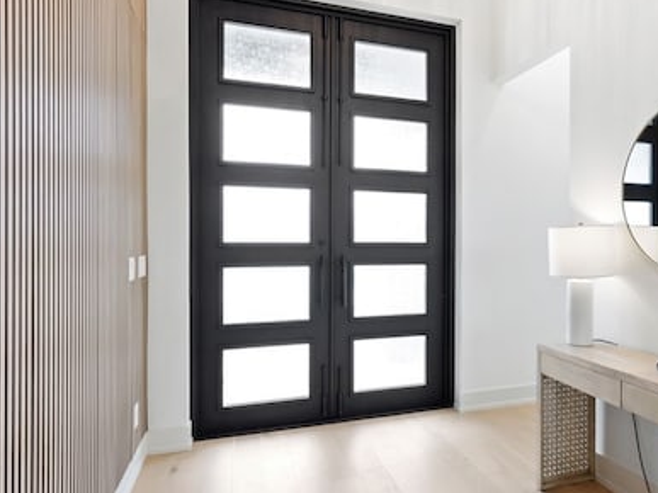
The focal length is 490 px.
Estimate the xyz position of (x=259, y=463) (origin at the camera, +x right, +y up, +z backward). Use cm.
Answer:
(-37, -123, -288)

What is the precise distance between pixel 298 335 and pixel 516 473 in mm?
1644

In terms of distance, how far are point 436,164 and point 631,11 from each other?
5.50ft

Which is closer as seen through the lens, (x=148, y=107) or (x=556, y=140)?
(x=148, y=107)

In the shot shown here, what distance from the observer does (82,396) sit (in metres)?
1.93

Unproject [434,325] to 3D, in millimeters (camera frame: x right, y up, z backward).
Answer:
(826, -609, -3667)

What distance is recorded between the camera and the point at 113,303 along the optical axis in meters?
2.37

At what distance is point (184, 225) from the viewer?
10.4 ft

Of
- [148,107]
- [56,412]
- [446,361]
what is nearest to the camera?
[56,412]

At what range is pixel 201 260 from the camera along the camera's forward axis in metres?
3.32

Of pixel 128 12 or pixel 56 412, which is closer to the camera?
pixel 56 412

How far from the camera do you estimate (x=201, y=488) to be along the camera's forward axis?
2630 mm

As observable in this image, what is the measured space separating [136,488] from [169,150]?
6.12 ft

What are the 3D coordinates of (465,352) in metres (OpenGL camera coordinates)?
(1.04, -0.80, -3.55)

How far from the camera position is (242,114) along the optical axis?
3352mm

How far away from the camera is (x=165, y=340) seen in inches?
124

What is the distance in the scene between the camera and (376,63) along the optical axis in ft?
11.7

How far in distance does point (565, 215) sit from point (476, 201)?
0.89 m

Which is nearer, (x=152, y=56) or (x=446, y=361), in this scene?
(x=152, y=56)

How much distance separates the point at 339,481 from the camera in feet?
8.48

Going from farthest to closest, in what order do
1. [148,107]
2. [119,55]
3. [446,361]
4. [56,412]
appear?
[446,361] > [148,107] > [119,55] > [56,412]

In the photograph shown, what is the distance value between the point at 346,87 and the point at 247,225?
1186mm

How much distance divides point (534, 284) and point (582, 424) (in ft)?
4.76
